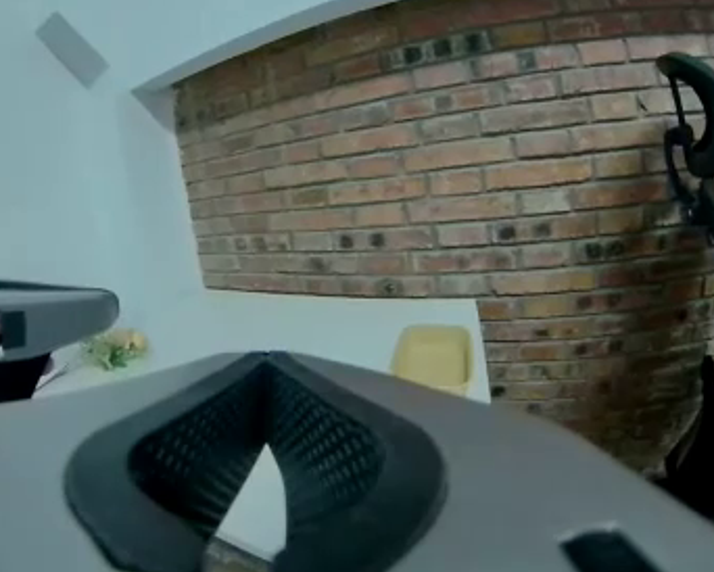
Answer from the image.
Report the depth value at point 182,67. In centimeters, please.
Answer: It's about 58.7cm away.
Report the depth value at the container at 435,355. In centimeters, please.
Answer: It's about 57.8cm away.
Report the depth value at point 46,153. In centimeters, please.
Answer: It's about 53.6cm away.
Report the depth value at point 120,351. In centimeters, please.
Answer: It's about 54.7cm away.
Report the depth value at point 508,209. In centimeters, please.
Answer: It's about 67.1cm away.
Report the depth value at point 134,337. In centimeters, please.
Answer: It's about 57.8cm away.
